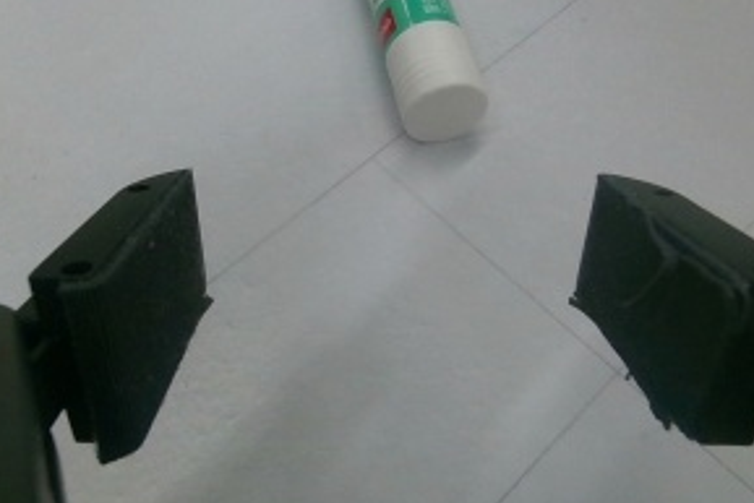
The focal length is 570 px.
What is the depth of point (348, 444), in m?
0.14
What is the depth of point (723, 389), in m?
0.08
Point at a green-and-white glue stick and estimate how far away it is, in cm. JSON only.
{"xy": [421, 29], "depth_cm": 16.5}
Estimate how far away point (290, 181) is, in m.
0.17
